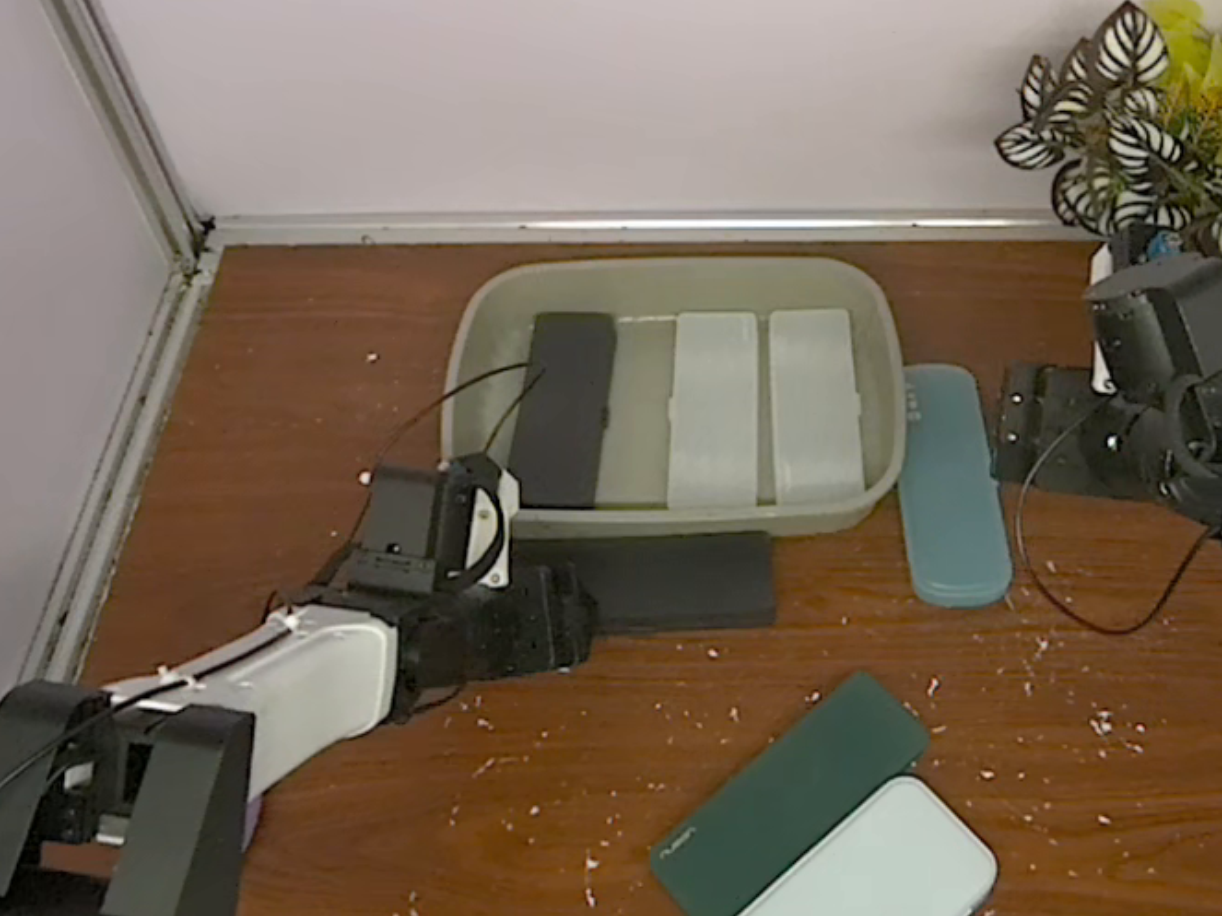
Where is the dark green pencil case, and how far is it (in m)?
(830, 767), 0.898 m
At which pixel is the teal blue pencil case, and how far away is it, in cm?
(953, 489), 104.0 cm
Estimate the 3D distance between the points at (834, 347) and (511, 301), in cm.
27.4
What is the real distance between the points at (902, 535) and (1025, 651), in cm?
12.3
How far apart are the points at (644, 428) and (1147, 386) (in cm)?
55.8
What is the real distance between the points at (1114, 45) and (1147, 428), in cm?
43.4
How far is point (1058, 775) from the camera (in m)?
0.907
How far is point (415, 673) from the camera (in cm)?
69.8
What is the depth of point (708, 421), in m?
1.067
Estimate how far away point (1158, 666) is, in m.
0.960
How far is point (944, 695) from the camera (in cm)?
94.4
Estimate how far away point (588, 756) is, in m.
0.921
